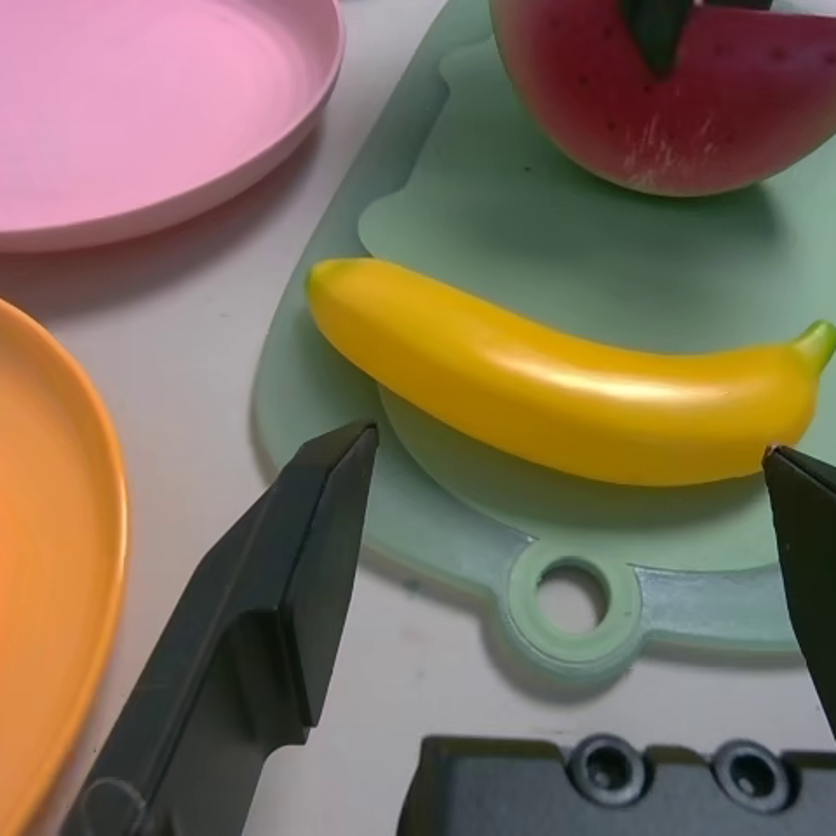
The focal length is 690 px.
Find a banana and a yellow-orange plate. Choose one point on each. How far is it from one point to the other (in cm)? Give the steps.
Banana: at (565, 394), depth ≈ 18.3 cm
Yellow-orange plate: at (25, 577), depth ≈ 17.2 cm
Difference in the image plane ≈ 14.5 cm
Depth difference = 18.3 - 17.2 = 1.1 cm
Total distance = √(difference in the image plane² + depth difference²) = √(14.5² + 1.1²) = 14.5 cm
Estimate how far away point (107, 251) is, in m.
0.236
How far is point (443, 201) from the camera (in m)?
0.258
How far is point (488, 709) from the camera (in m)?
0.172
